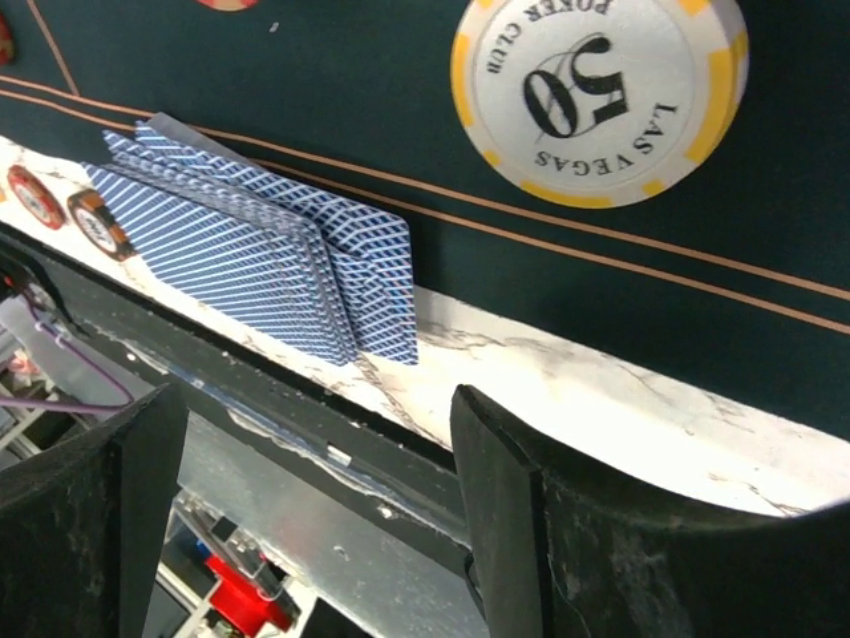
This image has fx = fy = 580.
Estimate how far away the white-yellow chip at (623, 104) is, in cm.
8.3
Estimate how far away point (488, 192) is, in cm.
13.2
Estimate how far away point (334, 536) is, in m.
0.48
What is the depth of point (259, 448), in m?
0.42
